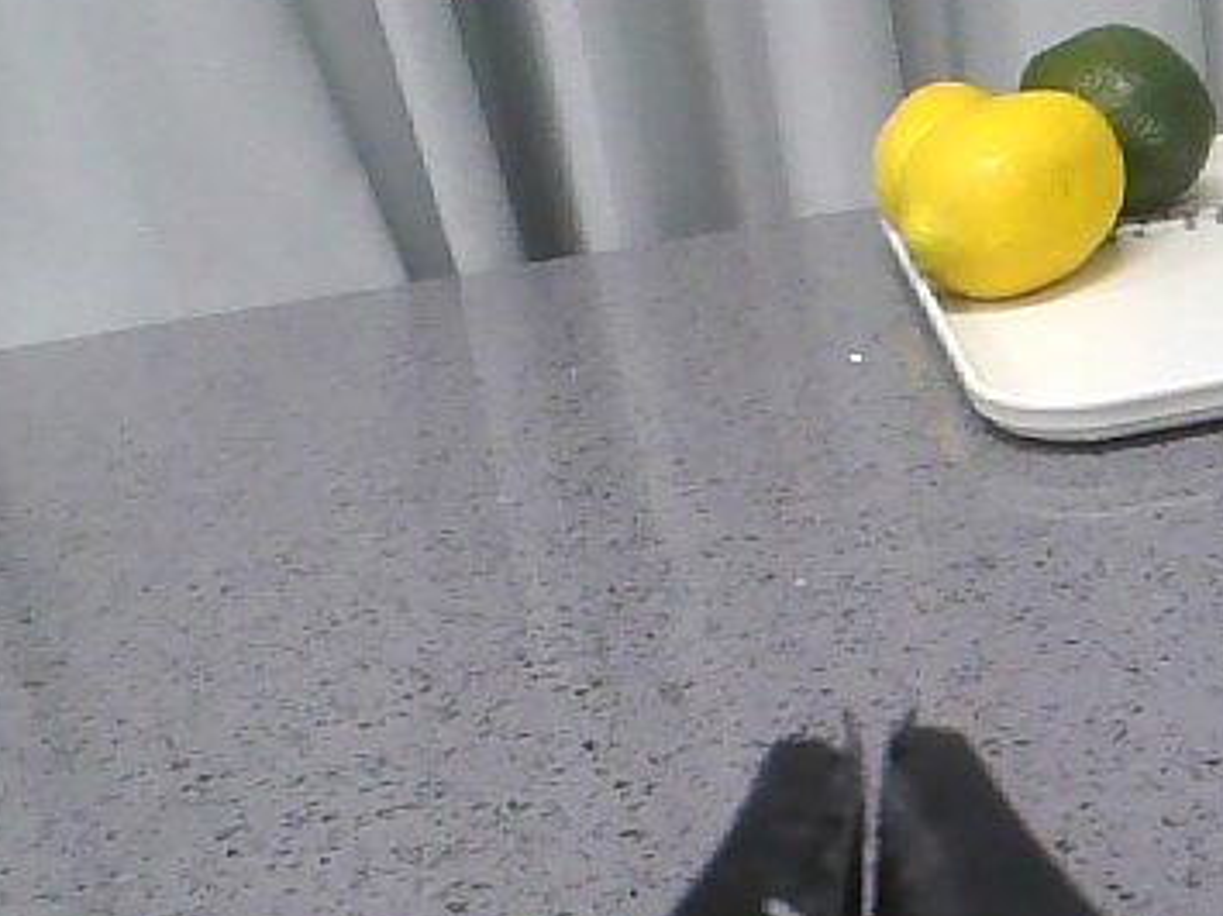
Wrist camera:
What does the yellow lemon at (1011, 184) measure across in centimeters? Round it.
8
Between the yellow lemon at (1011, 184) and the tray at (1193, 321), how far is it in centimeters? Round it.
7
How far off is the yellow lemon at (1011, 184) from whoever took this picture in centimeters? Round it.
52
